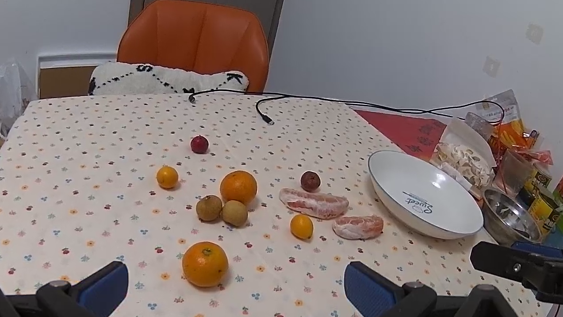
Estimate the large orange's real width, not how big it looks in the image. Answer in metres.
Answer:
0.039 metres.
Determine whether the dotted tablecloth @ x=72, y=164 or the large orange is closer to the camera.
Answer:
The large orange.
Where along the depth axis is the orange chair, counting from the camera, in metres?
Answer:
0.998 metres.
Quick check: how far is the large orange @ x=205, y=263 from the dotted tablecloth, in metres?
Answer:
0.235 metres.
